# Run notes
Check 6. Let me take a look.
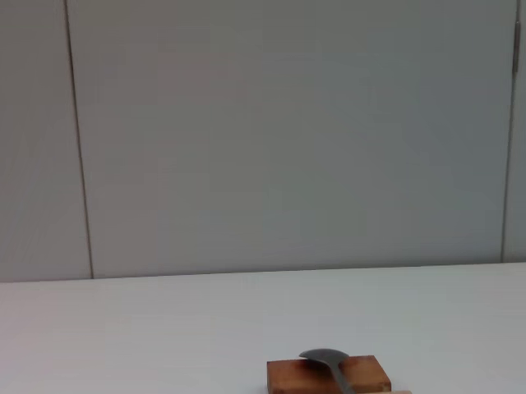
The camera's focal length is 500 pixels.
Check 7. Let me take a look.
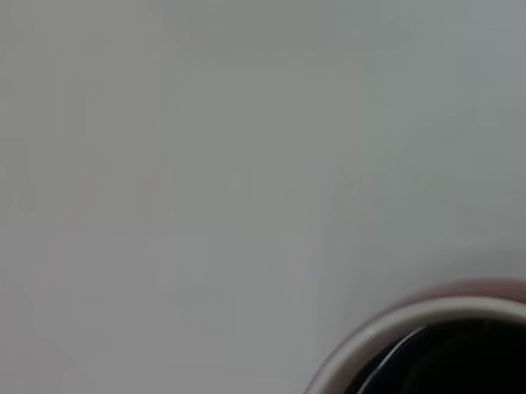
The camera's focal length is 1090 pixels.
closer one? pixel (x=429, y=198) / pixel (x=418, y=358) pixel (x=418, y=358)
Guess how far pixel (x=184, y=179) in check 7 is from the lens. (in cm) 33.6 centimetres
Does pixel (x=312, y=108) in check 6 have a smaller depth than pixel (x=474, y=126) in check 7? no
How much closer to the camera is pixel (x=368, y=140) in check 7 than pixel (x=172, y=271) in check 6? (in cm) 16.3 centimetres
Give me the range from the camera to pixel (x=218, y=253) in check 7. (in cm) 32.9 centimetres
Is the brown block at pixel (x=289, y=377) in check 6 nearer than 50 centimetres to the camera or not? yes
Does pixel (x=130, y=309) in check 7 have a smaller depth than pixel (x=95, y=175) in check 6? yes
